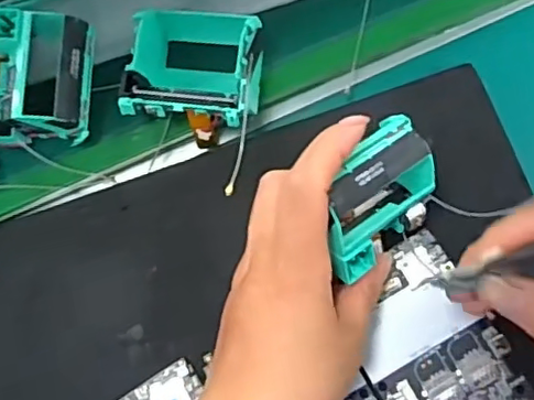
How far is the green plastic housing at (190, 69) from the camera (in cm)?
36.3
